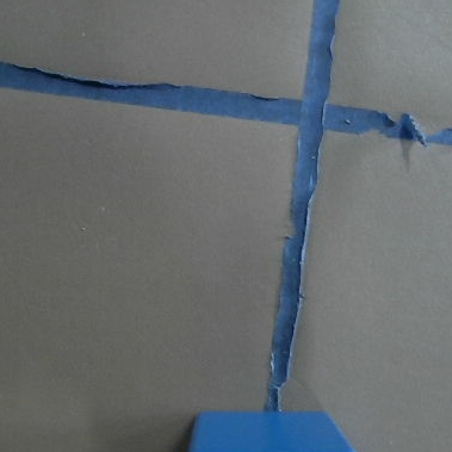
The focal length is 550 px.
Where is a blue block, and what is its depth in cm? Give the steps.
Pixel: (236, 445)
Edge pixels: (191, 444), (352, 448)
Size in the image = sqrt((352 - 191)**2 + (448 - 444)**2) = 161 px
Real size ~ 4.9 cm
Distance = focal length * real size / size in the image = 550 * 4.9 / 161 = 16.7 cm
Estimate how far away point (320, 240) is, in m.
0.21
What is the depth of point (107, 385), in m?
0.21
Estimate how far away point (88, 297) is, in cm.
21.0
